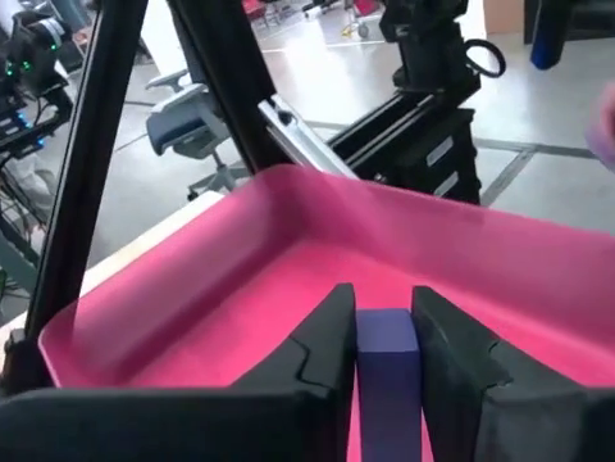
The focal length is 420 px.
Input: Depth of the surface at (383, 225) from the viewer?
Output: Roughly 10.3 in.
Input: Estimate how far the surface at (411, 143) lies from the surface at (491, 136) in the physical scene.
Output: Estimated: 73.3 in.
Input: what depth is the surface at (491, 136) at
Output: It's about 80.2 in away.
Input: How far is the surface at (516, 155) away from the surface at (525, 126)?
Output: Approximately 10.6 in.
Input: How far is the surface at (287, 320) away from the surface at (254, 324)?
Output: That's roughly 1.0 in.
Input: Is the surface at (254, 324) nearer the camera than the surface at (411, 143) is? True or false?
Output: true
